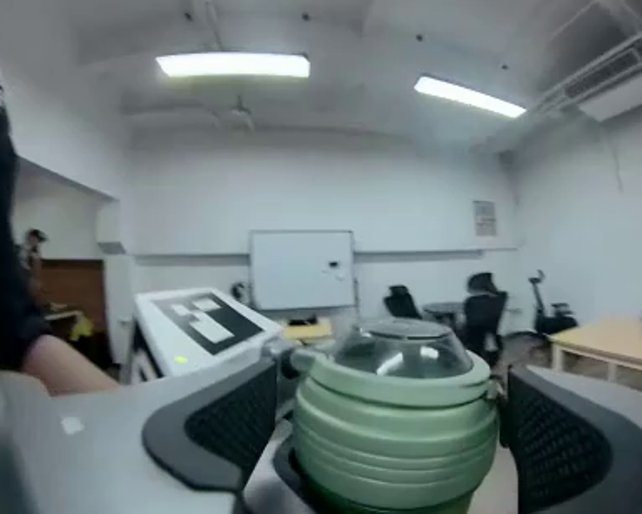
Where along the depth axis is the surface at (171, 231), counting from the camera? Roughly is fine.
roughly 311 centimetres

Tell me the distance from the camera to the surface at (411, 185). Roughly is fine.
roughly 328 centimetres

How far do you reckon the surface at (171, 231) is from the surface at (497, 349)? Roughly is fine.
roughly 384 centimetres

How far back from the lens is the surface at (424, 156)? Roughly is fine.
roughly 331 centimetres

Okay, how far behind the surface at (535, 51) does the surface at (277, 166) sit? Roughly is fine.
roughly 166 centimetres

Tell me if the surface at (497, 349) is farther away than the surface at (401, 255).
no

